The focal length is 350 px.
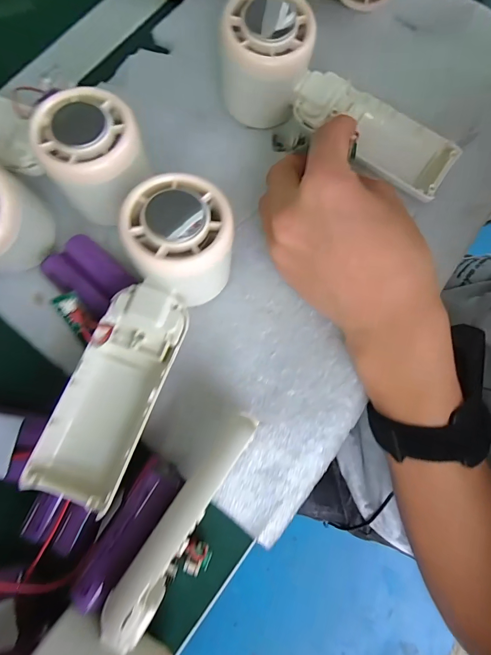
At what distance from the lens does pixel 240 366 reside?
0.692 ft

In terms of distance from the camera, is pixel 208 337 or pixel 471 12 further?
pixel 471 12

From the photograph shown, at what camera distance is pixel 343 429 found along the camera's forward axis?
20.5 centimetres

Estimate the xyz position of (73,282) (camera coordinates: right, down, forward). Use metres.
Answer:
(-0.099, -0.026, 0.202)

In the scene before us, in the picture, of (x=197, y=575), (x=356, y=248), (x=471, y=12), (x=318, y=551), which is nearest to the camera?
(x=356, y=248)

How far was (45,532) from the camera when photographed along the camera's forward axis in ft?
0.597

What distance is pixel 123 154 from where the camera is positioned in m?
0.187

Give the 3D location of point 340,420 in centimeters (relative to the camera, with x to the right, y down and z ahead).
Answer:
(5.6, 5.5, 20.5)

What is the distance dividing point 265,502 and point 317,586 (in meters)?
0.809

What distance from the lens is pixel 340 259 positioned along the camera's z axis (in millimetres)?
167

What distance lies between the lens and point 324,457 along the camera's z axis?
0.661 feet

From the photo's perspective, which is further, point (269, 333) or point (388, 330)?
point (269, 333)

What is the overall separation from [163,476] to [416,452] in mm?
136

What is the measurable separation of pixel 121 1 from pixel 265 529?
40.3cm

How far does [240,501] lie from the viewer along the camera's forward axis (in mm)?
197

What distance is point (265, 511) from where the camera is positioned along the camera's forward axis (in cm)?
19.5

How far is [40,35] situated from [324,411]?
1.363ft

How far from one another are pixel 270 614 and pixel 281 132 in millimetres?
987

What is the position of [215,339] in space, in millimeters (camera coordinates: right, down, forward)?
(-18, 7, 212)

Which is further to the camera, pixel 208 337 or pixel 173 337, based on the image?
pixel 208 337

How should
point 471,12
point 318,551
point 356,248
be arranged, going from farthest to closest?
point 318,551, point 471,12, point 356,248

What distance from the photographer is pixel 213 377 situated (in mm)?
207

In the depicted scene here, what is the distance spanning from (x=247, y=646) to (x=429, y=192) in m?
1.017
